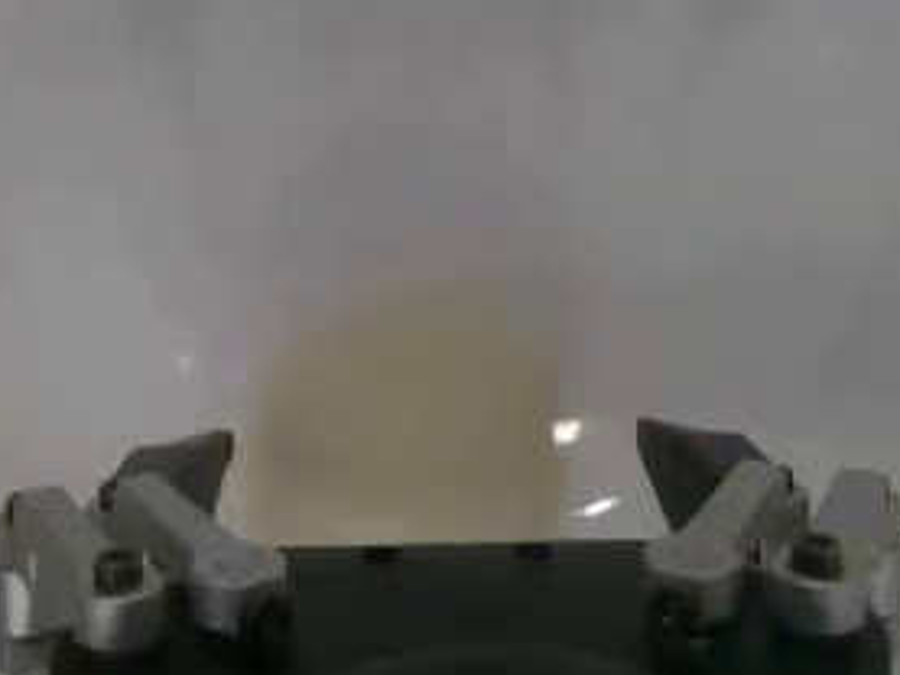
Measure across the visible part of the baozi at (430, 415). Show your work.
Actual size ≈ 7.7 cm
Edges: (255, 415), (553, 415)
Size in the image = 553 − 255 = 298 px
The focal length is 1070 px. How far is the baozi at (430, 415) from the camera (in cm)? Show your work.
Distance = focal length × actual size / size in the image = 1070 × 7.7 / 298 = 27.6 cm
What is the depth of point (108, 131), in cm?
26.9
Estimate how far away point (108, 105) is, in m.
0.268
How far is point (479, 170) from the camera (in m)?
0.278
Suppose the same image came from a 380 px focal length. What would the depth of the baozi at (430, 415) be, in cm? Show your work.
Distance = focal length × actual size / size in the image = 380 × 7.7 / 298 = 9.8 cm
